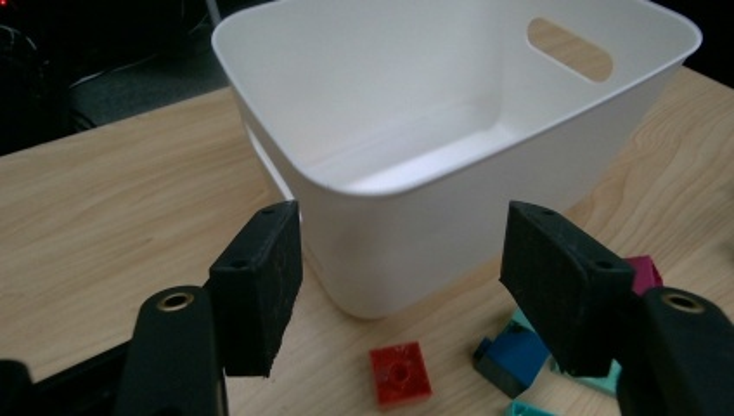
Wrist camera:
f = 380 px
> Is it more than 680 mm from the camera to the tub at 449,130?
No.
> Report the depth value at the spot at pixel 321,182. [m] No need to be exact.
0.14 m from the camera.
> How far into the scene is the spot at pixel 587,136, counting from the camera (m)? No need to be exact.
The spot at pixel 587,136 sits about 0.20 m away.
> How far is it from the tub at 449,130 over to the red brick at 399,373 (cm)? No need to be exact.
About 24 cm apart.
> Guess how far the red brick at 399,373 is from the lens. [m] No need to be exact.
Looks like 0.23 m.
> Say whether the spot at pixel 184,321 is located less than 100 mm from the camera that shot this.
Yes.
